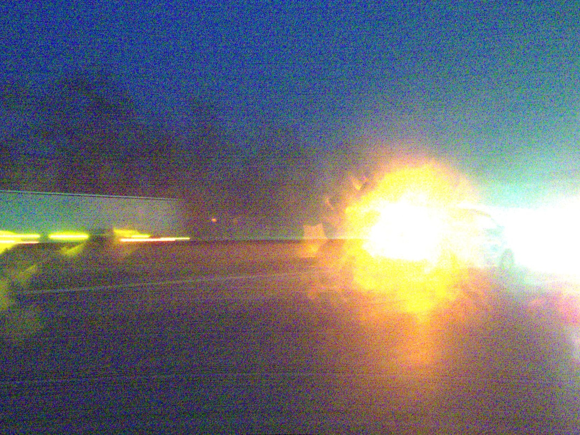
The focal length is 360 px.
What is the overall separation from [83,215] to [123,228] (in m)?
2.80

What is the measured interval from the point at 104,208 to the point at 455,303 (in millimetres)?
26295

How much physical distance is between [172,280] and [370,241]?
15.8 feet

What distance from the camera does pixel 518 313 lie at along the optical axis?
6.07 meters

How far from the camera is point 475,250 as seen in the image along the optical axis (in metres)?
10.6

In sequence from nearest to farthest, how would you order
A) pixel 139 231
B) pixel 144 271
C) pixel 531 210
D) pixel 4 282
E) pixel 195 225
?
pixel 4 282
pixel 144 271
pixel 139 231
pixel 195 225
pixel 531 210

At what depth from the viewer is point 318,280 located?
894 centimetres

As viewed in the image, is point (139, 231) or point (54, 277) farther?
point (139, 231)

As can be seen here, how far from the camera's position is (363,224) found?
8.81 m

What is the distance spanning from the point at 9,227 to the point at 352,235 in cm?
2493

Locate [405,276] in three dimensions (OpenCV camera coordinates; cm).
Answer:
(287, 142, 887)

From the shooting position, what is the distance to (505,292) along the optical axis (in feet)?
25.5

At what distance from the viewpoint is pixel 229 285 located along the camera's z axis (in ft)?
25.5

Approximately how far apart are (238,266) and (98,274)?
3.53m

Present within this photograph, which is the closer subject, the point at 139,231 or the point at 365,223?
the point at 365,223

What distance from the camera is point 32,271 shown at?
304 inches

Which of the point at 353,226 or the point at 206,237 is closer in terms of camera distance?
the point at 353,226

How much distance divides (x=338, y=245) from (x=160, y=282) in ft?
14.8

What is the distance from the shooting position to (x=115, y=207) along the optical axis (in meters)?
27.1

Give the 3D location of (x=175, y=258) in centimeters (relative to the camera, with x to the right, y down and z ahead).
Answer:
(-301, 103, 936)

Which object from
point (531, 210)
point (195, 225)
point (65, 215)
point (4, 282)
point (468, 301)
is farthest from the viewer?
point (531, 210)

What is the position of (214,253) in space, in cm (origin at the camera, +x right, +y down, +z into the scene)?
(-212, 96, 998)

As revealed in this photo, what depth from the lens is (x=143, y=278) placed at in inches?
329
